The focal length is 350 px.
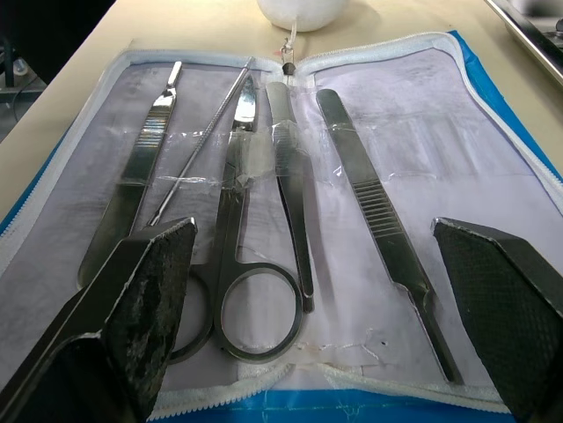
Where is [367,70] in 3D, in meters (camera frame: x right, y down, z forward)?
(0.041, -0.065, 0.163)

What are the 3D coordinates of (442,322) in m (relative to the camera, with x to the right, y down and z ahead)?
(0.041, 0.029, 0.086)

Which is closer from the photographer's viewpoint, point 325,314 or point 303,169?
point 325,314

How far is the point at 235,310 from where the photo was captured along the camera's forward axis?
0.092 metres

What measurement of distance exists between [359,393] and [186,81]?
145 millimetres

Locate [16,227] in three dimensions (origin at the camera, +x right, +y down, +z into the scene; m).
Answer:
(-0.080, 0.006, 0.103)

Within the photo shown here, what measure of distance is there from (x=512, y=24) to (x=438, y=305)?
17.6 cm

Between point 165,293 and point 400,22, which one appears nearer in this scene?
point 165,293

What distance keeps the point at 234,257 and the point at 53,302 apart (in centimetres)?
5.0

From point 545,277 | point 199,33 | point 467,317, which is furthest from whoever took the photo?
point 199,33

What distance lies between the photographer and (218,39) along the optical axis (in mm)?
200

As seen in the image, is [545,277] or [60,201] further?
[60,201]

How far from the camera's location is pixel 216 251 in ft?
0.333

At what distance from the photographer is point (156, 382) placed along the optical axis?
0.068 meters

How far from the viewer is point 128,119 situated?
143mm

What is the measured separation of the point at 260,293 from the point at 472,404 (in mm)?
55

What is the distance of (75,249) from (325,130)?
0.312 feet

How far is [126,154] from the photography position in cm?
13.0

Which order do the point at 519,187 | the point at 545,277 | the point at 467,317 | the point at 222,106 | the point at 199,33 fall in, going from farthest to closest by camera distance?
the point at 199,33, the point at 222,106, the point at 519,187, the point at 467,317, the point at 545,277

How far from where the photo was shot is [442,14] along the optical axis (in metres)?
0.219

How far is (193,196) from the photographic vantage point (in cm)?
11.5

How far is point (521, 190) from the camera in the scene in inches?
4.35
